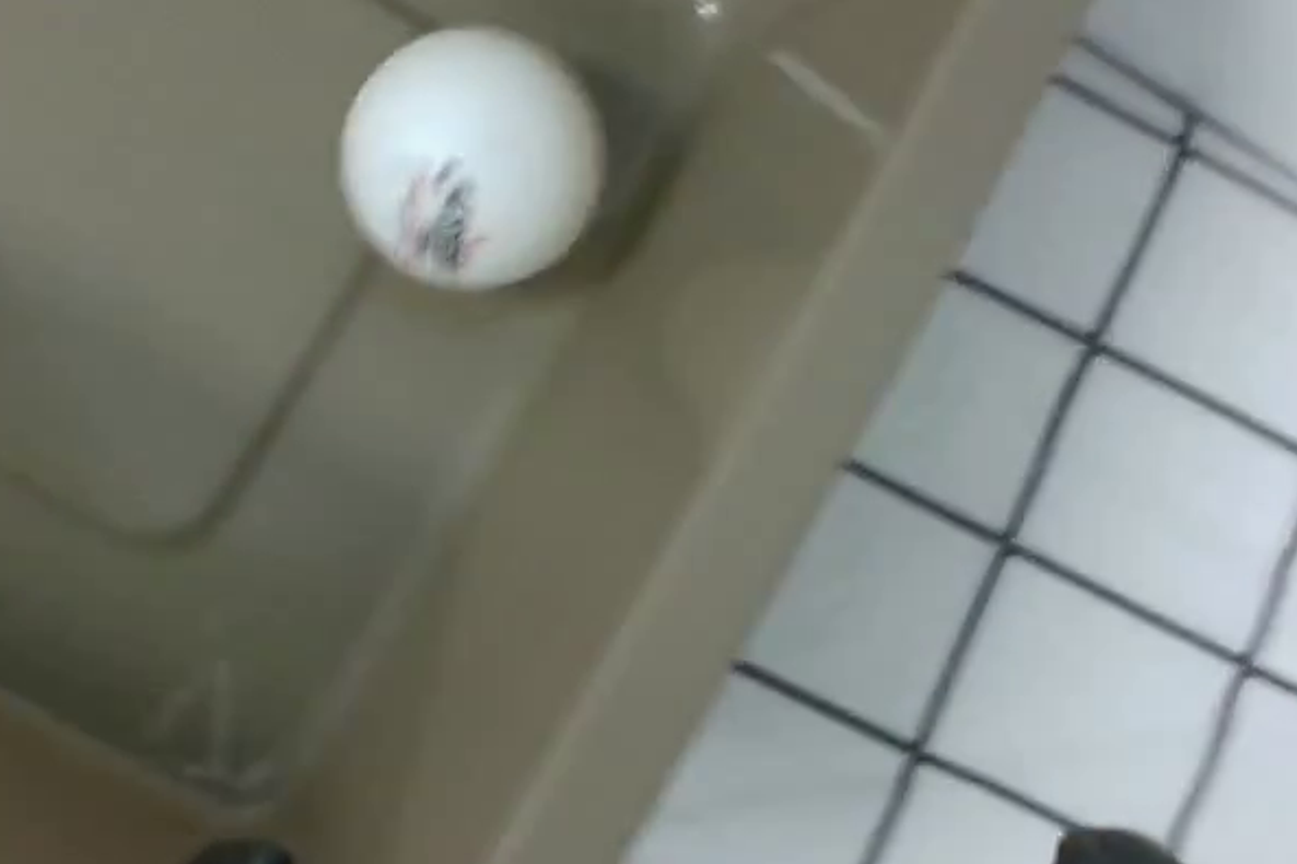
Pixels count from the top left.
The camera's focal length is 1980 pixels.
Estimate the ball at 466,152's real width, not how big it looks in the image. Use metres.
0.040

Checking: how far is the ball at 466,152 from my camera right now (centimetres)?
29.2

